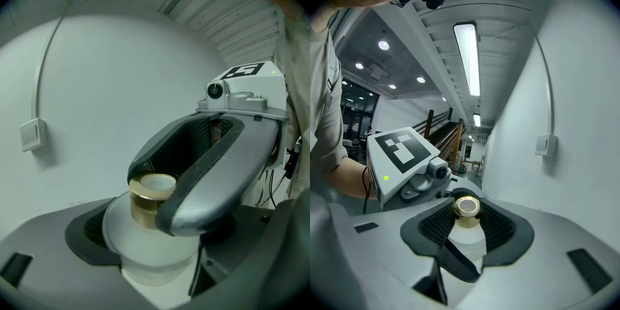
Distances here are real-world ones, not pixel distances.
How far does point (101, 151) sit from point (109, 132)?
6.2 cm

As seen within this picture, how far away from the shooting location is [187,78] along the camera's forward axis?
41.6 centimetres

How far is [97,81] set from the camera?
224 millimetres

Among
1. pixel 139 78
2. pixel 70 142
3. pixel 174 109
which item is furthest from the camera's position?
pixel 174 109

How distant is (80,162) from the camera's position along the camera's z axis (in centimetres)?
22.4

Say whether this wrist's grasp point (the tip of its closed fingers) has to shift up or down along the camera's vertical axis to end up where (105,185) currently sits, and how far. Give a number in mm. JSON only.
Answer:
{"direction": "down", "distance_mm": 43}

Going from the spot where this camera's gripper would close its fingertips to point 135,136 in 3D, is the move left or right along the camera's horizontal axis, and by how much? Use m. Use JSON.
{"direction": "left", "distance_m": 0.071}

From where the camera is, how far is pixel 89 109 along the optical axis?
0.23 metres

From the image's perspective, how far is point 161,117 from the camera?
1.134ft

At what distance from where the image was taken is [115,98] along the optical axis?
260mm

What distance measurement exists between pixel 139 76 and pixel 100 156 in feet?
1.09

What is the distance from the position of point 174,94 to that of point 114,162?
0.39m

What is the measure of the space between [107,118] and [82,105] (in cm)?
9.4

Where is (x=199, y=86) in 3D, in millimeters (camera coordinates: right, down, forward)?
(280, -428, 464)

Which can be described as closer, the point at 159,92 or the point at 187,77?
the point at 159,92

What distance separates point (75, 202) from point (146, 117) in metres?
0.38

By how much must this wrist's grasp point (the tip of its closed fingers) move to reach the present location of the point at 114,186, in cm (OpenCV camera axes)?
(-13.9, 4.8, 16.5)

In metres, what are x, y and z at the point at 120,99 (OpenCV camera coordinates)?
(-0.116, -0.189, 0.268)

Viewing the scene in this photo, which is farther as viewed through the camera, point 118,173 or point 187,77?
point 187,77

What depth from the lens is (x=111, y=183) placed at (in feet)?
0.89

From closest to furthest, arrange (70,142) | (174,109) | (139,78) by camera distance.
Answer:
(70,142) → (139,78) → (174,109)

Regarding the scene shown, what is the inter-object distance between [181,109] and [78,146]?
0.44 m

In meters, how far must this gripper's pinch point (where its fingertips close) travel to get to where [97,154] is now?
0.23

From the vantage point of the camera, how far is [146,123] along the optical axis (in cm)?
31.9

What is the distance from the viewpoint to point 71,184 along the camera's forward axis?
0.688 feet

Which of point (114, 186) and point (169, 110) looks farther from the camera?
point (169, 110)

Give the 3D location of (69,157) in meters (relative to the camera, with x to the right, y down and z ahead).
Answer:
(-0.249, 0.006, 0.207)
